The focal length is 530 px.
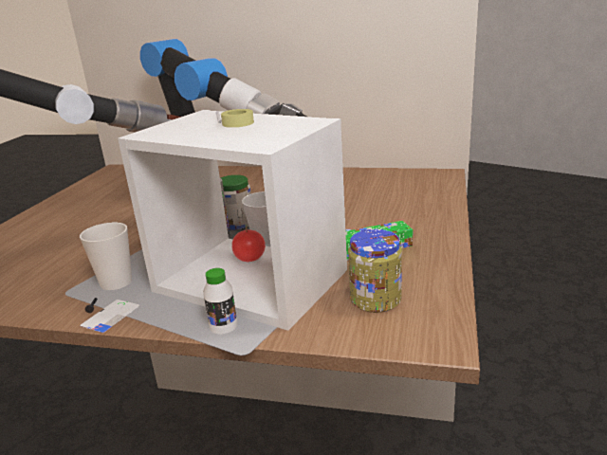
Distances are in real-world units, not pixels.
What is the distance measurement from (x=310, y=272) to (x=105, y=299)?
38.2 cm

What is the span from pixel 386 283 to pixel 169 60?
80.9 cm

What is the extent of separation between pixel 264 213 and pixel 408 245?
0.30 metres

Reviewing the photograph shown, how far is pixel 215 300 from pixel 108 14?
3.618 ft

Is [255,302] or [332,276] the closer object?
[255,302]

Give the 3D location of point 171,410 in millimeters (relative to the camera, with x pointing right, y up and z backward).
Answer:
(-495, -687, -2013)

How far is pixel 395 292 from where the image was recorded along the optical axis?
2.805 ft

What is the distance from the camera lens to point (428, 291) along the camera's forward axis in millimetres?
911

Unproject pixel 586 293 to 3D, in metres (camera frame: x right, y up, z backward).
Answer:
(1.353, -0.315, -2.512)

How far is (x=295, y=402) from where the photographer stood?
1.99 meters

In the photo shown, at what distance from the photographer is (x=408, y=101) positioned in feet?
4.71

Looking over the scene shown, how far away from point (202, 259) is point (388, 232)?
15.11 inches

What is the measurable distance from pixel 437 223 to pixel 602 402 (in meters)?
1.23

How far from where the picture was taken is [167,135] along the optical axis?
0.86m

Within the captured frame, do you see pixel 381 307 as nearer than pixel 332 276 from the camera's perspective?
Yes

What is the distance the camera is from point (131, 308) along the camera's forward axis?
930 mm

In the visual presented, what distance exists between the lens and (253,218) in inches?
43.13

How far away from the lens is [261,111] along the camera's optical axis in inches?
46.04

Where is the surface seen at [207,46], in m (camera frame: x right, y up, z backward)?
(-0.270, 0.507, -1.508)

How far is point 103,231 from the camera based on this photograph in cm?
101.4
